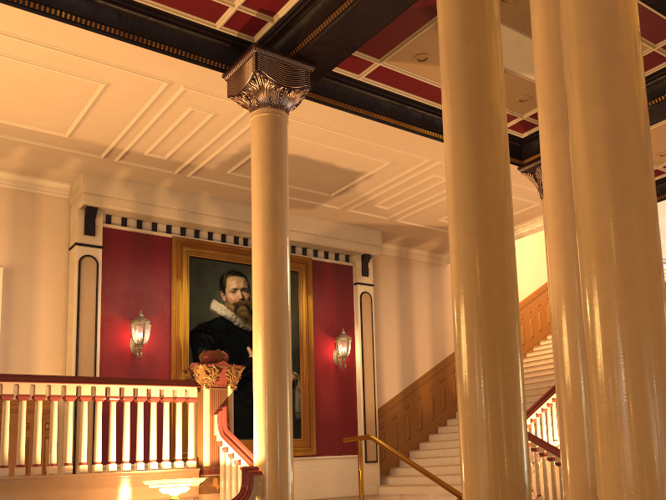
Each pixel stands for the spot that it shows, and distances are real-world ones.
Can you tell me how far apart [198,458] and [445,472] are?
5793mm

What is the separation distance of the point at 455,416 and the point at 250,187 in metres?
6.38

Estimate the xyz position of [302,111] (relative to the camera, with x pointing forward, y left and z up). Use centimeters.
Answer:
(921, 37, 165)

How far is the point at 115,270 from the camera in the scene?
36.2 feet

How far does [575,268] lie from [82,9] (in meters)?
4.94

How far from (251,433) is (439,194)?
4.85m

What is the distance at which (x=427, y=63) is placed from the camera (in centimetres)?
800

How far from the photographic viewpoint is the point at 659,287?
295 cm

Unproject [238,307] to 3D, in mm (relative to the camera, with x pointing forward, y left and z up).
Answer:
(11961, 1517, -943)

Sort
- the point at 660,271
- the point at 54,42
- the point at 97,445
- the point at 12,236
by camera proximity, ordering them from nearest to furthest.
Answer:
the point at 660,271, the point at 97,445, the point at 54,42, the point at 12,236

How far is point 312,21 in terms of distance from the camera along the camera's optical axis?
7.02 m

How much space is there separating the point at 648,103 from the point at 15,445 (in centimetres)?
901

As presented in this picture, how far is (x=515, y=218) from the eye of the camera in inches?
517

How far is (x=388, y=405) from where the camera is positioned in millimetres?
13419

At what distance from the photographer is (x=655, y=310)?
9.54ft

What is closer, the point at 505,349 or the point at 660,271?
the point at 660,271

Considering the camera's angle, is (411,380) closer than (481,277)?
No

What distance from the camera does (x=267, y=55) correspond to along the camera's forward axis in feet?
23.3

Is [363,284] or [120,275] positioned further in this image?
[363,284]

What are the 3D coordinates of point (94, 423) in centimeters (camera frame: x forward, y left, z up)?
(1011, 327, -240)

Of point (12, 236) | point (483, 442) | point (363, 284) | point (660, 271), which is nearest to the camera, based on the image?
point (660, 271)

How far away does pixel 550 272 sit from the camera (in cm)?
432

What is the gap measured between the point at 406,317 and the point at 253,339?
7.95 metres
